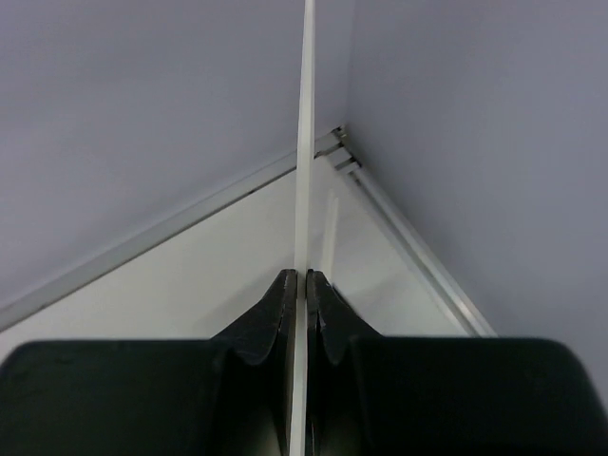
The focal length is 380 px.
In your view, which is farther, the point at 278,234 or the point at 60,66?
the point at 278,234

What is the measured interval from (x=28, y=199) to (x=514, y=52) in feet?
1.387

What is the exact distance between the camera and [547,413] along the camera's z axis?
29mm

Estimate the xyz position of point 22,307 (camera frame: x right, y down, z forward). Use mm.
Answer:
(-340, 99, 451)

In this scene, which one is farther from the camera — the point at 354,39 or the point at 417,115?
the point at 354,39

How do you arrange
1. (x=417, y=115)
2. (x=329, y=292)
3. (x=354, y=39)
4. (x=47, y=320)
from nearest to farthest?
(x=329, y=292)
(x=417, y=115)
(x=354, y=39)
(x=47, y=320)

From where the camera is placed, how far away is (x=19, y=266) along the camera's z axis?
41.7cm

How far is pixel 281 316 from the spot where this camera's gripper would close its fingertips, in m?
0.055

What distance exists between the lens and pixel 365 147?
0.519 metres

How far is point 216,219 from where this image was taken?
0.481m

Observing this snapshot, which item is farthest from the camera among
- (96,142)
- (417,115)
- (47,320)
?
(47,320)

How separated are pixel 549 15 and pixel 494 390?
0.263 m

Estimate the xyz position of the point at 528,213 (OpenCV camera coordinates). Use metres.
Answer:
(0.189, -0.011, 0.308)

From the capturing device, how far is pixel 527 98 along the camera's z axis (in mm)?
255

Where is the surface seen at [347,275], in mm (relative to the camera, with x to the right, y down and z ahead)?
(55, 58, 445)

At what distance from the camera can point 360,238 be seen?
0.464 metres

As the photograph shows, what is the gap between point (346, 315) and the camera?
95mm

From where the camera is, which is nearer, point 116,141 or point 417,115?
point 116,141

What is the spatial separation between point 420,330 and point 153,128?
354 millimetres

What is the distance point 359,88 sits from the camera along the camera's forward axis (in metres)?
0.452

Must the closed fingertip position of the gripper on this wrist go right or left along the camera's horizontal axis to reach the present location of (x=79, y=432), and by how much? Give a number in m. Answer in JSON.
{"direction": "left", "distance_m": 0.018}

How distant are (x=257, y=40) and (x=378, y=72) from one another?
0.134 meters

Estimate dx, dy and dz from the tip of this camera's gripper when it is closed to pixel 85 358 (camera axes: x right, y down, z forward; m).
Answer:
(-0.019, -0.009, -0.116)

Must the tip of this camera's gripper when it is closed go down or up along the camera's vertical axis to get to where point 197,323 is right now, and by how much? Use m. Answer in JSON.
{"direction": "down", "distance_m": 0.091}

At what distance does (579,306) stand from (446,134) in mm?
185

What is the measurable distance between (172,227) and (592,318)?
1.482 ft

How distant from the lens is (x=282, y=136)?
48.9 cm
